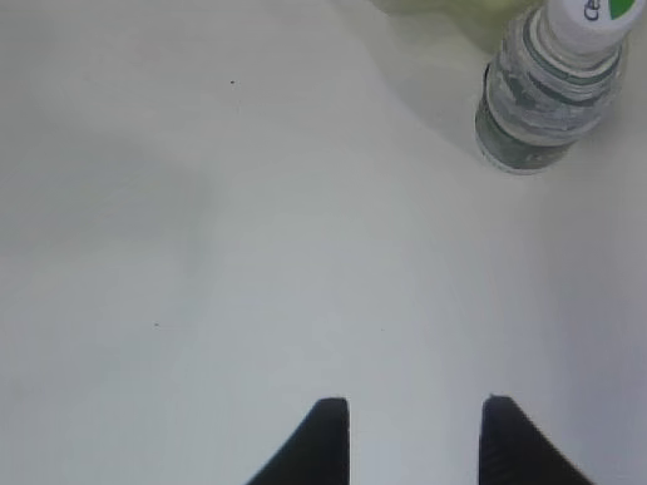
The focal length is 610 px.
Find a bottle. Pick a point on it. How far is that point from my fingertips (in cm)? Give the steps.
Where the fingertips would meet: at (415, 462), depth ≈ 12.0 cm
Bottle: at (556, 72), depth ≈ 24.9 cm
Forward = object depth - fingertip depth = 24.9 - 12.0 = 12.9 cm
Right of the fingertips ≈ 5.9 cm
Down from the fingertips ≈ -11.9 cm
Distance = √(forward² + right² + down²) = √(12.9² + 5.9² + (-11.9)²) = 18.5 cm
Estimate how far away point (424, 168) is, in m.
0.392
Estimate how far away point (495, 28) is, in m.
0.391
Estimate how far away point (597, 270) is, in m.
0.385
